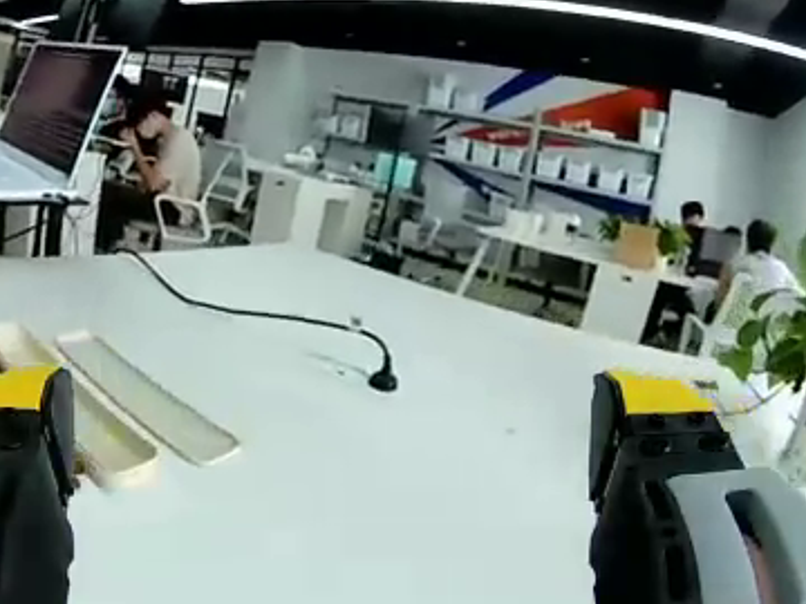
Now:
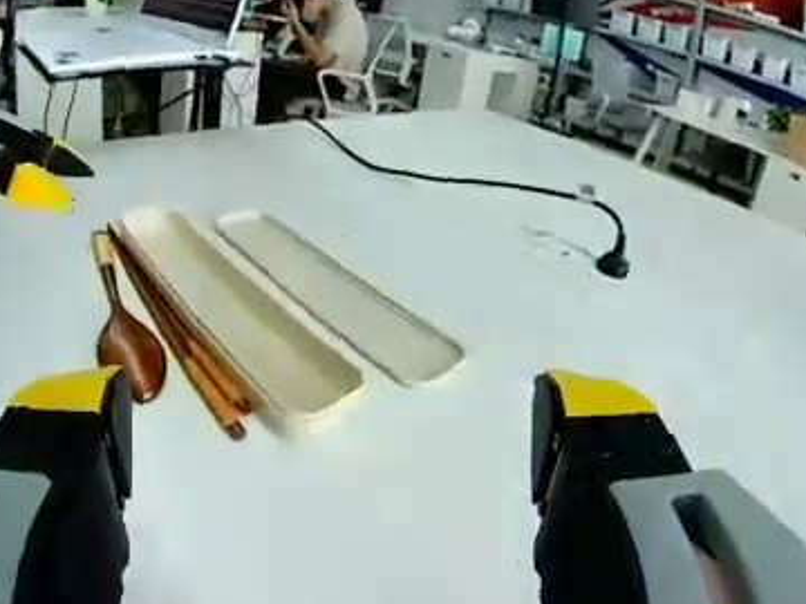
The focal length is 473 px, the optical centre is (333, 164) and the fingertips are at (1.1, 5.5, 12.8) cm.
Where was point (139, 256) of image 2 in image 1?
out of view
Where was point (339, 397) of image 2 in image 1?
[139, 463]
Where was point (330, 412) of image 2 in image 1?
[135, 473]
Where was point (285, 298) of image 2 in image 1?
[107, 399]
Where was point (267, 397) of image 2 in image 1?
[93, 461]
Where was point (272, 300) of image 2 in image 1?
[96, 399]
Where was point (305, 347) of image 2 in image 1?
[120, 432]
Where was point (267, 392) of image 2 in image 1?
[93, 458]
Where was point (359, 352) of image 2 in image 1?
[158, 438]
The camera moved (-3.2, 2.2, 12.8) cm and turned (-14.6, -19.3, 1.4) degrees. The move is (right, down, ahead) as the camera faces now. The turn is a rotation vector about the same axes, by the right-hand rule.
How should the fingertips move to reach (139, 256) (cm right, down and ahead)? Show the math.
Match in image 1: out of view, so can't triangulate
Estimated depth ≈ 32.4 cm
Right of the camera ≈ -14.3 cm
Down from the camera ≈ 6.8 cm
From the fingertips = (right, down, depth) - fingertips = (-14.3, 6.8, 32.4) - (1.1, 5.5, 12.8) = (-15.4, 1.3, 19.6) cm
Is that point where the fingertips would close? no
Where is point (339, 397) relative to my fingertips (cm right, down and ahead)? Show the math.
Match in image 1: (139, 463)
Lens distortion: too large to triangulate
Estimated depth ≈ 23.5 cm
Right of the camera ≈ 0.3 cm
Down from the camera ≈ 12.7 cm
From the fingertips = (right, down, depth) - fingertips = (0.3, 12.7, 23.5) - (1.1, 5.5, 12.8) = (-0.8, 7.2, 10.7) cm
Is that point where the fingertips would close? no
